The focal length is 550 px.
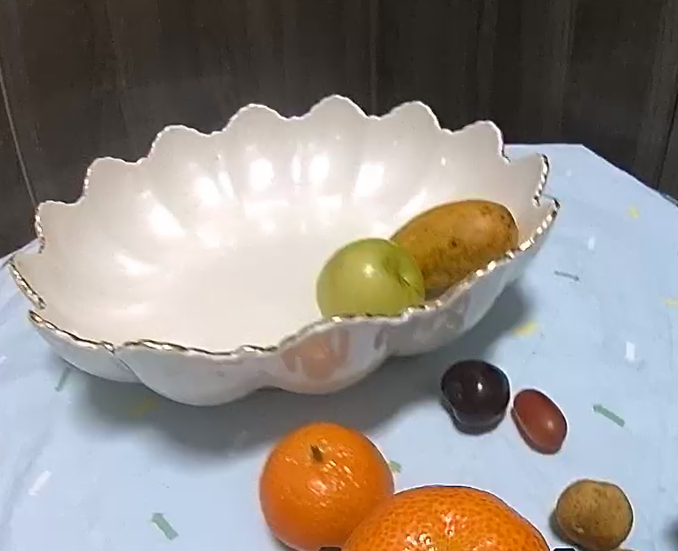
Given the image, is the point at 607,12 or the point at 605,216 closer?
the point at 605,216

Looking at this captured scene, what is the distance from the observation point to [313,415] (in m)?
0.23

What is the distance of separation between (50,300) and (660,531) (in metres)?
0.28

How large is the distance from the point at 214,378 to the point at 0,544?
0.407ft

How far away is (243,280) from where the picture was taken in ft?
1.03

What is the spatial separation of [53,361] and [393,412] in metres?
0.19

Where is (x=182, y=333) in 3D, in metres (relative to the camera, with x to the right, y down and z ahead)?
(-0.080, 0.026, 0.271)

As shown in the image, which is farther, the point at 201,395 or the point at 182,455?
the point at 182,455

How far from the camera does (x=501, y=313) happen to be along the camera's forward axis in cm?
27.3

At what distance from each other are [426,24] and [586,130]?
0.23 m

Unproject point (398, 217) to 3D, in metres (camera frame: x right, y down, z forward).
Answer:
(0.037, -0.038, 0.355)

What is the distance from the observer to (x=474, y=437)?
206 mm

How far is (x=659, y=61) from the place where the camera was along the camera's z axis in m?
0.41

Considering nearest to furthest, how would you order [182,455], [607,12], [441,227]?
[182,455] → [441,227] → [607,12]

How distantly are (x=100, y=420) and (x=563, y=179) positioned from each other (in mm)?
369

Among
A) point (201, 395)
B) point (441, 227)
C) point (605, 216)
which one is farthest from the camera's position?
point (605, 216)

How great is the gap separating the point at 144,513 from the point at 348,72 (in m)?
0.59

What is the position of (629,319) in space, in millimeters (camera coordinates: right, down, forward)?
(153, 18, 261)

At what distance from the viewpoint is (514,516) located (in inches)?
3.55

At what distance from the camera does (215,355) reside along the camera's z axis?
17.3 cm

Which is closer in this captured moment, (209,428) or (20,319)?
(209,428)

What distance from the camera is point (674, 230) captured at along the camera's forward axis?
0.34m

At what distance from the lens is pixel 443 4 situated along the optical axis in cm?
56.3
